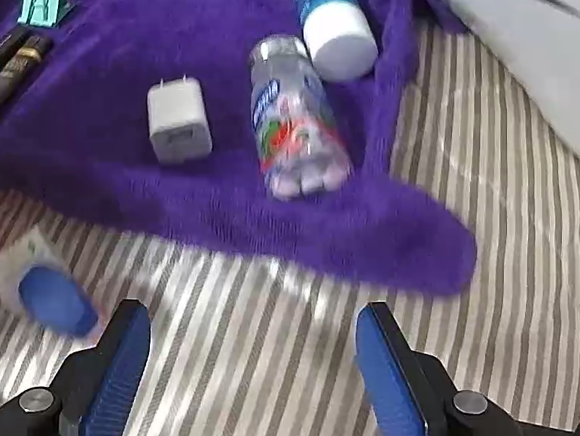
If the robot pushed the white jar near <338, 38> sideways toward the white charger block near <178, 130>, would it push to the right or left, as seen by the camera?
Left.
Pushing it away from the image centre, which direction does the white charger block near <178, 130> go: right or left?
Left.
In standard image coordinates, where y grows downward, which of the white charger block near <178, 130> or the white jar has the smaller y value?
The white jar.
